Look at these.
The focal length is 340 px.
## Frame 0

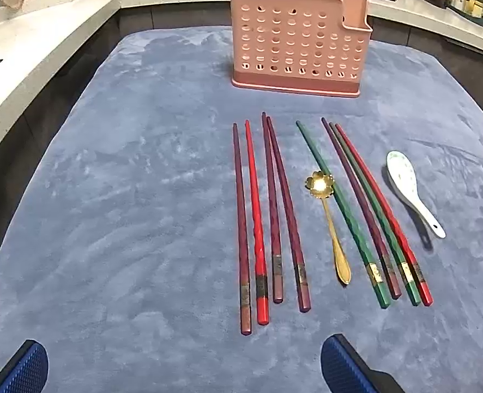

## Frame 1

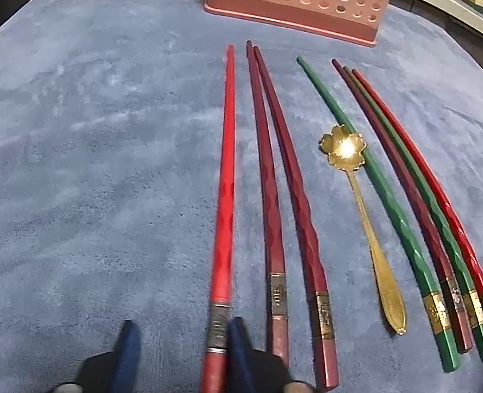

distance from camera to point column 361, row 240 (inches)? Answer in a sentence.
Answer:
Point column 361, row 240 has a depth from the camera of 6.3 inches.
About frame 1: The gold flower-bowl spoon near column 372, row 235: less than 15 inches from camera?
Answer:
Yep
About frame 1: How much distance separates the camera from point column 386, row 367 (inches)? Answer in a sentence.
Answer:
Relative to the camera, point column 386, row 367 sits at a depth of 4.8 inches.
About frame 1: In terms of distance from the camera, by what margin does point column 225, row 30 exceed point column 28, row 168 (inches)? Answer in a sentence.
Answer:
Compared with point column 28, row 168, point column 225, row 30 is farther from the lens by 5.0 inches.
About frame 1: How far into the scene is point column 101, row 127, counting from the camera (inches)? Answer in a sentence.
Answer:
The estimated depth of point column 101, row 127 from the camera is 6.9 inches.
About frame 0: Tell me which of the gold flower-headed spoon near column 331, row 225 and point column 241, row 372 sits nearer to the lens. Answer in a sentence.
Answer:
Comparing how far the gold flower-headed spoon near column 331, row 225 and point column 241, row 372 are from the camera, the nearer is point column 241, row 372.
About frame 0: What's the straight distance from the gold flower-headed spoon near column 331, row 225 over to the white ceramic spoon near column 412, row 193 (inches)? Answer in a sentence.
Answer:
Measured point to point, the gold flower-headed spoon near column 331, row 225 and the white ceramic spoon near column 412, row 193 are 4.3 inches apart.
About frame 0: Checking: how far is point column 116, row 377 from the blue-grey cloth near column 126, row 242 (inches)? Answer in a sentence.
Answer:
Taking depth into account, point column 116, row 377 and the blue-grey cloth near column 126, row 242 are 4.7 inches apart.
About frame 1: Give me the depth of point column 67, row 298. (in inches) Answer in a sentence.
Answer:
The distance between the lens and point column 67, row 298 is 4.5 inches.
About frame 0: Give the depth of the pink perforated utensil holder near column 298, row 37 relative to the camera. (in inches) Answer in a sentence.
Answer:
The distance between the lens and the pink perforated utensil holder near column 298, row 37 is 15.6 inches.
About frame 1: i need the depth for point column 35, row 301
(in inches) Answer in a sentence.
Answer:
Looking through the camera, point column 35, row 301 is about 4.4 inches away.
